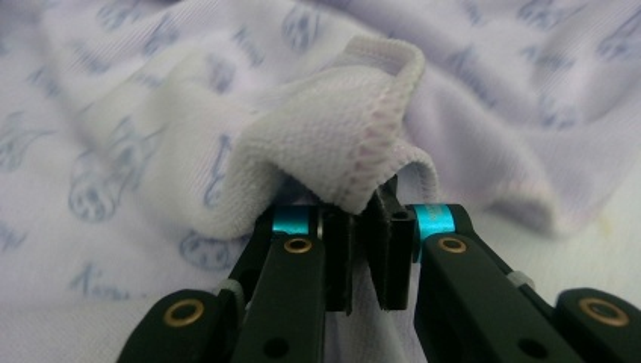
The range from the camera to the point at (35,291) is 11.0 cm.
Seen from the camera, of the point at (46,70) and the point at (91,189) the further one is the point at (46,70).
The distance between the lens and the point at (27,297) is 10.9 cm.
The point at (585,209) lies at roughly 11.4 cm from the camera.
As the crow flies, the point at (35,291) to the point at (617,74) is 24.7 cm.
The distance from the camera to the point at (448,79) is 15.1 cm.
